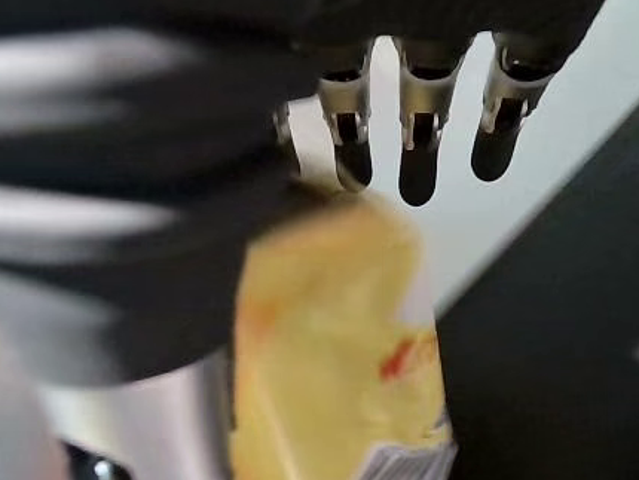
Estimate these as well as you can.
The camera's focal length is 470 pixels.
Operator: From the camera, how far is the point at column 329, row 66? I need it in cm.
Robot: Around 13.6 cm.
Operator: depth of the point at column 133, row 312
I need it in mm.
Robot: Around 63 mm.
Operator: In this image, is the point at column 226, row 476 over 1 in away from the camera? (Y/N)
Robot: Y.
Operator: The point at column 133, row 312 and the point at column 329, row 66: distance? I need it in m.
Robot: Around 0.096 m.
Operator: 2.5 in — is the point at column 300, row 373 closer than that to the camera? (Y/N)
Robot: N.
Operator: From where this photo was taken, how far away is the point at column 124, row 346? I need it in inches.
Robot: Around 2.6 in.
